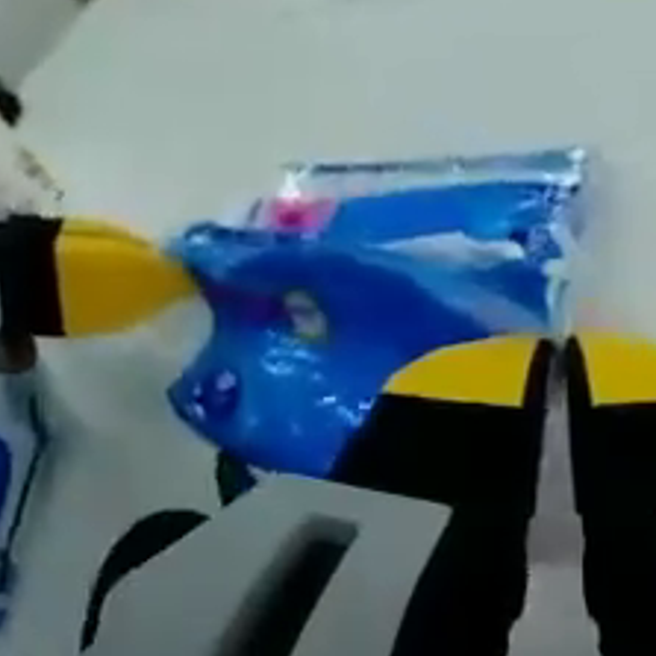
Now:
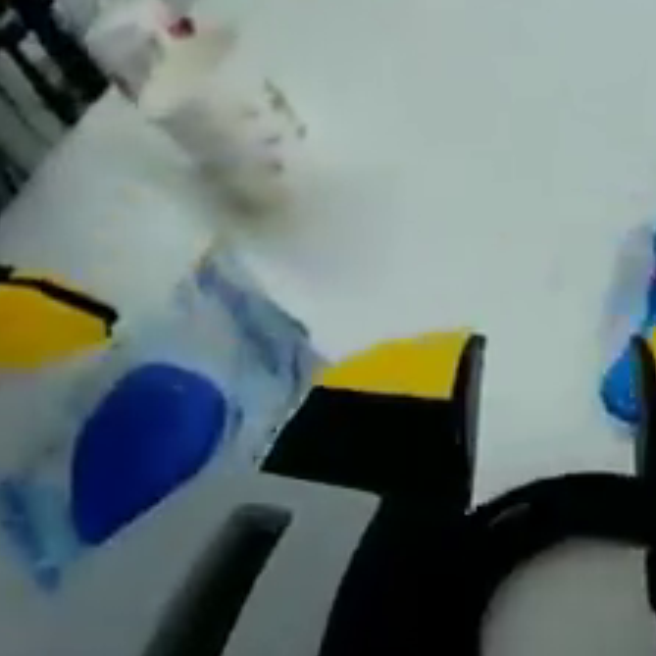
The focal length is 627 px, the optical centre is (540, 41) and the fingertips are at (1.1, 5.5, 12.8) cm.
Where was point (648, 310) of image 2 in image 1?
[214, 333]
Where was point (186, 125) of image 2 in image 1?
out of view
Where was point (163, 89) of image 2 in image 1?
out of view
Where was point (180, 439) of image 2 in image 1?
out of view
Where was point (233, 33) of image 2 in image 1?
[22, 108]
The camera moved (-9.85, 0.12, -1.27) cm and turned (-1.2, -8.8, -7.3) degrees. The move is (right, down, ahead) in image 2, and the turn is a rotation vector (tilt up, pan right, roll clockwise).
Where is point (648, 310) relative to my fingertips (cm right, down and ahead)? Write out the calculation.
Match in image 1: (214, 333)
Lens distortion: too large to triangulate
Depth ≈ 17.1 cm
Right of the camera ≈ 3.2 cm
Down from the camera ≈ 7.9 cm
From the fingertips = (right, down, depth) - fingertips = (3.2, 7.9, 17.1) - (1.1, 5.5, 12.8) = (2.1, 2.4, 4.3) cm
Between the fingers? no
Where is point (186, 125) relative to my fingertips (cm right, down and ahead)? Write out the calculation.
Match in image 1: out of view, so can't triangulate
Depth ≈ 25.0 cm
Right of the camera ≈ -16.1 cm
Down from the camera ≈ 3.8 cm
From the fingertips = (right, down, depth) - fingertips = (-16.1, 3.8, 25.0) - (1.1, 5.5, 12.8) = (-17.2, -1.7, 12.2) cm
Between the fingers? no
